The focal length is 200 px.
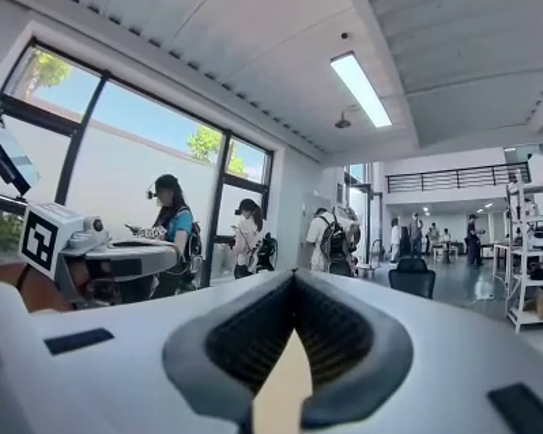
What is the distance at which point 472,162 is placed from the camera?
3151mm

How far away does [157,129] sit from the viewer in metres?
2.161

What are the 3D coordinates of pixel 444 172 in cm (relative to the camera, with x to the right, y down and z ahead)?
(382.6, -82.6, 357.6)

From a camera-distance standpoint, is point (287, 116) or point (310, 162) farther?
point (310, 162)

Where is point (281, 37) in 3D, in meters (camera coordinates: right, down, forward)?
(0.042, -1.505, 1.328)

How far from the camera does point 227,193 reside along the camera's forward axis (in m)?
2.891

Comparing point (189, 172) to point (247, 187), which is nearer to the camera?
point (189, 172)

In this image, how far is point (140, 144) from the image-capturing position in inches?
81.48

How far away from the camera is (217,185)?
107.38 inches

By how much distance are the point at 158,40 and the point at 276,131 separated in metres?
1.939

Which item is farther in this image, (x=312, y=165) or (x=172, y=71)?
(x=312, y=165)

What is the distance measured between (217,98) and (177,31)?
0.863 m

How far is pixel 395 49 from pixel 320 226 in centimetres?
206.5

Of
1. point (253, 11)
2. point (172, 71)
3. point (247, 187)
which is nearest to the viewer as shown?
point (253, 11)

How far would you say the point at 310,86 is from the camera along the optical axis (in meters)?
1.946

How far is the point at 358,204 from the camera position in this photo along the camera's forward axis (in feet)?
13.436

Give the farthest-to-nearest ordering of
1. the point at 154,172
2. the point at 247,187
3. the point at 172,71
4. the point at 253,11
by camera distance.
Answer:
the point at 247,187 > the point at 154,172 > the point at 172,71 > the point at 253,11

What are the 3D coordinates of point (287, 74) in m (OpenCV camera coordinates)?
(0.142, -1.474, 1.801)

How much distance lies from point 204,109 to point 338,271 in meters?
2.512

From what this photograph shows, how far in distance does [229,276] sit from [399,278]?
2.222 meters

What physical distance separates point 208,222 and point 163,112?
1502 mm

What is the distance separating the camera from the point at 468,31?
752 mm

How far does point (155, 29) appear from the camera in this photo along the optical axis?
4.275ft
